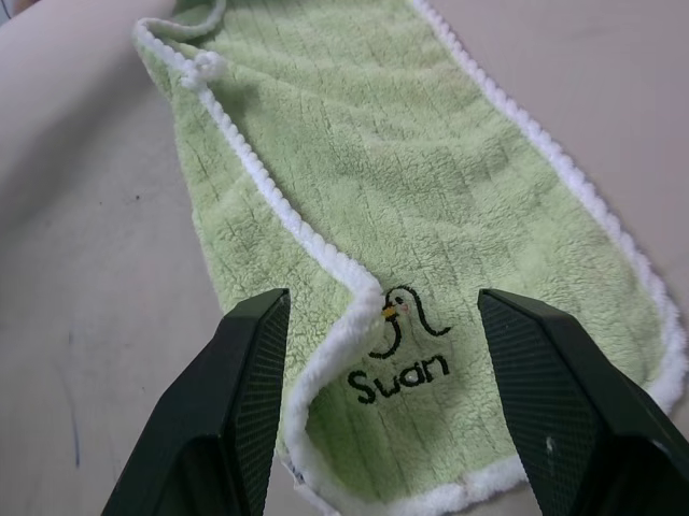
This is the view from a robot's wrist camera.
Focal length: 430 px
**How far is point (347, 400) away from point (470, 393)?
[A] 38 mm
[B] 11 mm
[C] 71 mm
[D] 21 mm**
[A]

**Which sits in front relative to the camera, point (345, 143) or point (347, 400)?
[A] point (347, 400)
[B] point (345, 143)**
[A]

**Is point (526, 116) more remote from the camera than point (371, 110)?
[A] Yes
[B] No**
[B]

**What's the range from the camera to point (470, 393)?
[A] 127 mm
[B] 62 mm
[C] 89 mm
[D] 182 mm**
[A]

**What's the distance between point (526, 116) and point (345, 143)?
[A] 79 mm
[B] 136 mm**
[A]

